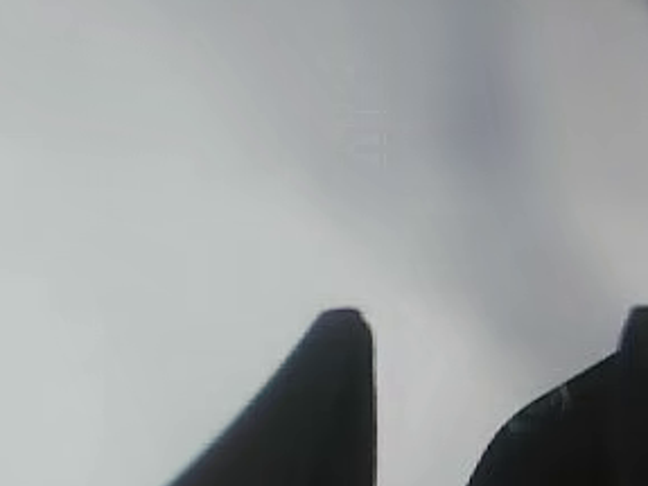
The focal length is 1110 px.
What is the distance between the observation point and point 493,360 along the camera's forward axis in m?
0.433

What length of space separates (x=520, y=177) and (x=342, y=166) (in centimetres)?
7.0

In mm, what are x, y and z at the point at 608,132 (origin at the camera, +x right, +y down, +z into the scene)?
(113, -43, 432)

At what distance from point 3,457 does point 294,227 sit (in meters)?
0.126

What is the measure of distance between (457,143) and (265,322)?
0.098 metres

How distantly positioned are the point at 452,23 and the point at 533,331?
0.124 meters

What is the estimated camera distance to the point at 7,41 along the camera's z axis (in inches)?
16.31

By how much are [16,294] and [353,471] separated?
0.334 m

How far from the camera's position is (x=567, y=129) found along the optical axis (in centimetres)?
43.1

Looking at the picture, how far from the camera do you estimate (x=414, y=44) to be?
42.5 centimetres

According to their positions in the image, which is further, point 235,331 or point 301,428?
point 235,331

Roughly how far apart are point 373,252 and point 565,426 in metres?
0.102

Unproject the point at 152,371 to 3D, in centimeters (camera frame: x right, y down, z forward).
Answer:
(-6.0, 4.5, 42.4)

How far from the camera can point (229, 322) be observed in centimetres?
42.5

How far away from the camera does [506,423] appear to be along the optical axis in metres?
0.435

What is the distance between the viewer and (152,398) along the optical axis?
0.425 m

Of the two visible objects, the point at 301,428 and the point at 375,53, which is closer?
the point at 301,428

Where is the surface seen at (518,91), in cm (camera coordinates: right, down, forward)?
(7.6, -5.9, 42.8)

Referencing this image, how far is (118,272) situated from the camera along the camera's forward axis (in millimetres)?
421

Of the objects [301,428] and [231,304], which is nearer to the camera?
[301,428]

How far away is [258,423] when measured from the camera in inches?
3.77
